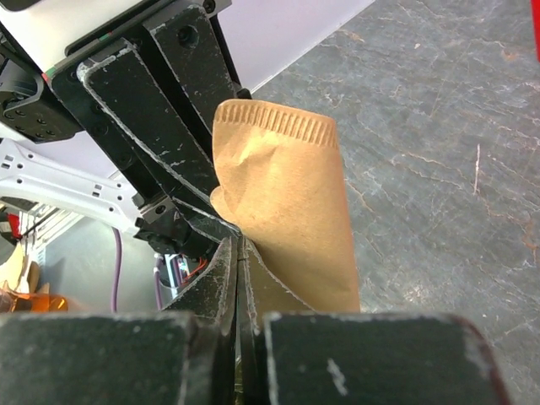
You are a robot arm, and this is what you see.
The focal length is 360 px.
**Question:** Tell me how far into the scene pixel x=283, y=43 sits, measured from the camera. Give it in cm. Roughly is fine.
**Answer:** 73

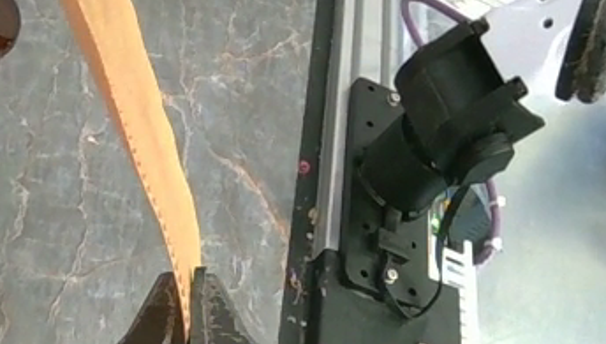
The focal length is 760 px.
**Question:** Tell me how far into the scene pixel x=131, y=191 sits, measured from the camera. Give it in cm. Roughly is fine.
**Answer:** 49

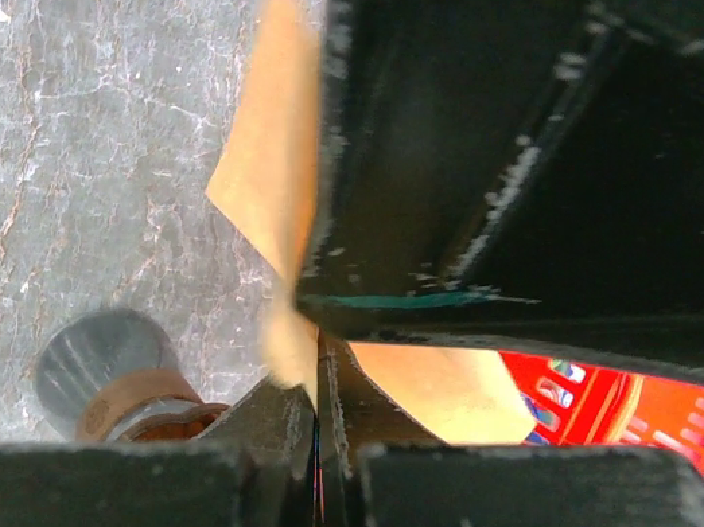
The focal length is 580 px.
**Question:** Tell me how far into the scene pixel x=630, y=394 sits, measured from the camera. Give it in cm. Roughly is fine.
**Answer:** 31

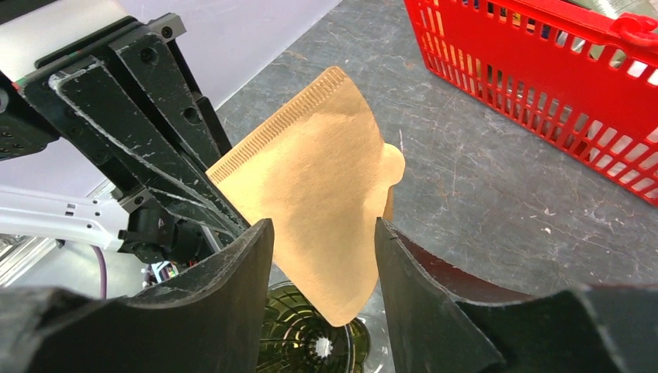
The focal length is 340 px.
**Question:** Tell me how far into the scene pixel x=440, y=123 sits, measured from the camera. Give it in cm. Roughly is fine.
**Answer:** 53

